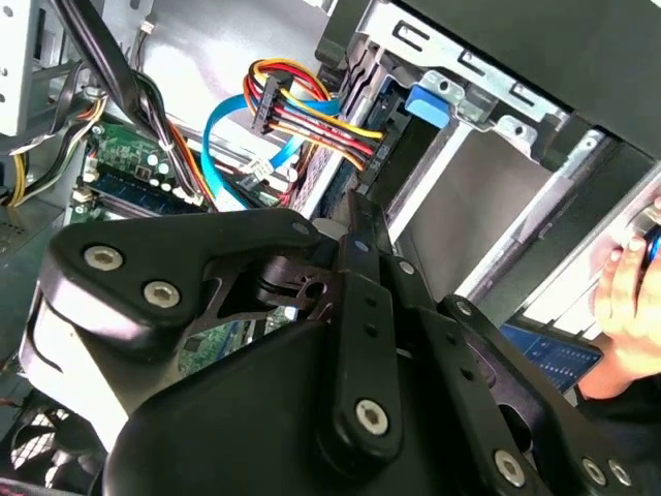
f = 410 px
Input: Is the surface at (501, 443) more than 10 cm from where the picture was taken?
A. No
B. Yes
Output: A
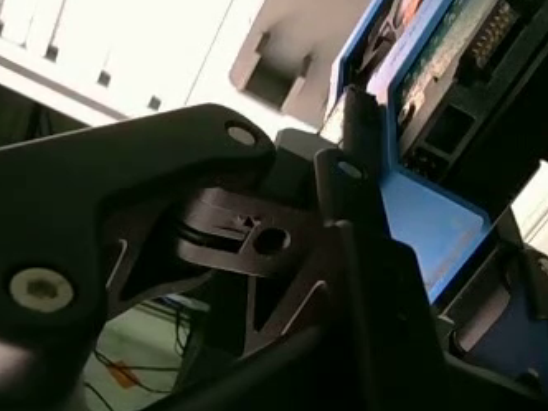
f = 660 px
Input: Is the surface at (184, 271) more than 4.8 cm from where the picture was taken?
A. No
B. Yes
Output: B
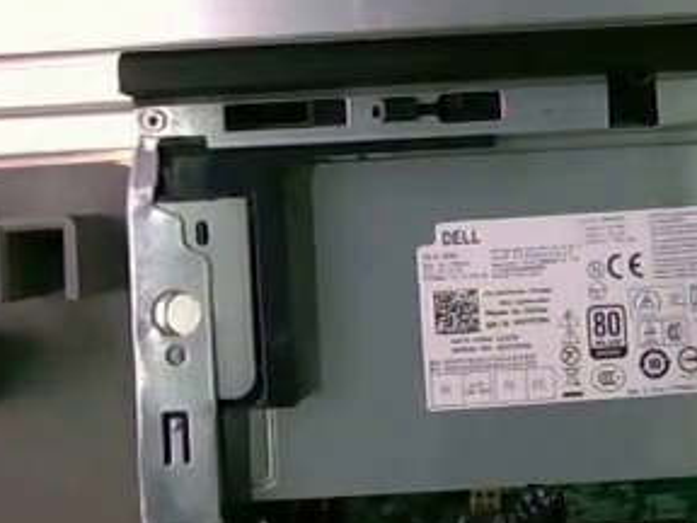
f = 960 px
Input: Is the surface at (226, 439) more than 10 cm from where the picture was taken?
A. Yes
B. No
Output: A
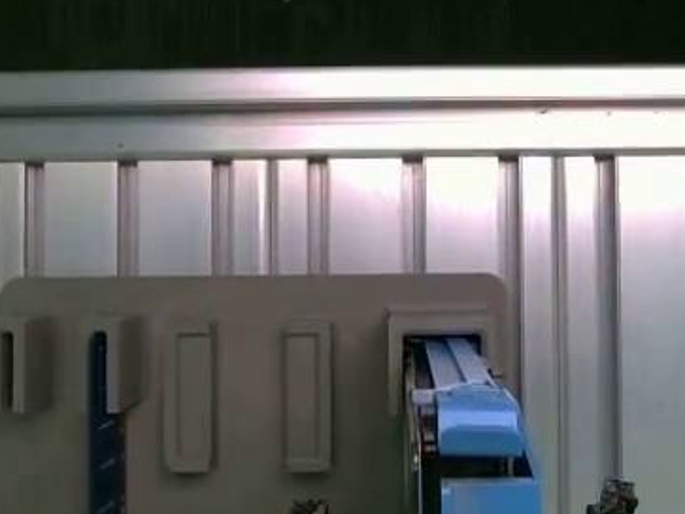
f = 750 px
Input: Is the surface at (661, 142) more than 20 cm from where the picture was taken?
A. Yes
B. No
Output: A
